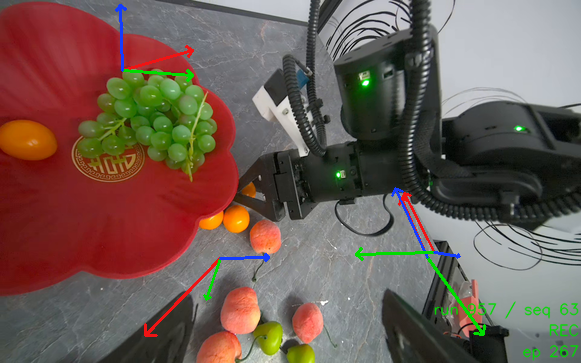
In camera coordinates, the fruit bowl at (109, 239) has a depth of 18.1 cm.
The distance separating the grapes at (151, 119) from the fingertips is 23.6 cm.
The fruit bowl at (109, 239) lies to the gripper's left.
